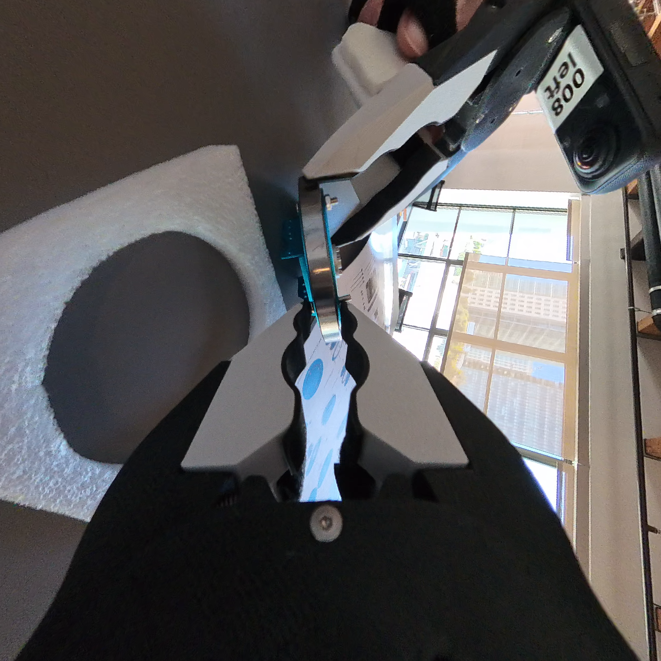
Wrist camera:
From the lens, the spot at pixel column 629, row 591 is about 2127 mm away.
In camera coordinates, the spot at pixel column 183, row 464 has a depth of 64 mm.
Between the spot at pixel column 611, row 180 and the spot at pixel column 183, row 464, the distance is 231 mm.
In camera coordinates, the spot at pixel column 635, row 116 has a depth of 129 mm.
